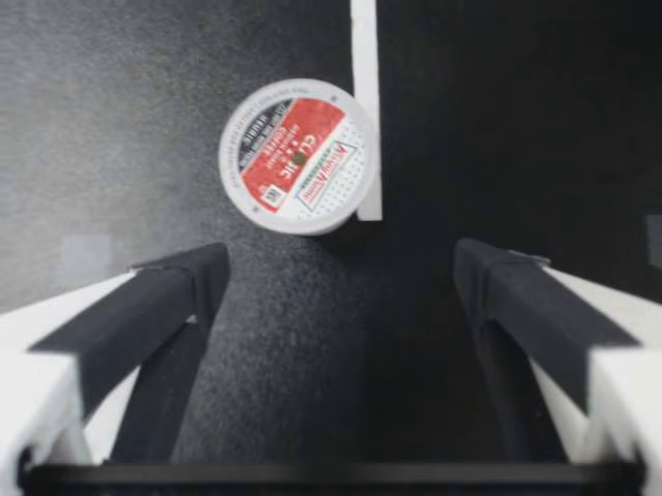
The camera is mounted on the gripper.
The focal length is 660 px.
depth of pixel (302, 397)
9 in

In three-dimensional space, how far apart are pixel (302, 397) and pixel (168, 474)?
7 in

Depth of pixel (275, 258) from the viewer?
9 in

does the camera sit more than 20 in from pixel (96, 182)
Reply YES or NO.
NO

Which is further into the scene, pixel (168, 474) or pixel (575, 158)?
pixel (575, 158)

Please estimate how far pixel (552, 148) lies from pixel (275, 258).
4 in

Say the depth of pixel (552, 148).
9 in

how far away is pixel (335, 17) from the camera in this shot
10 in

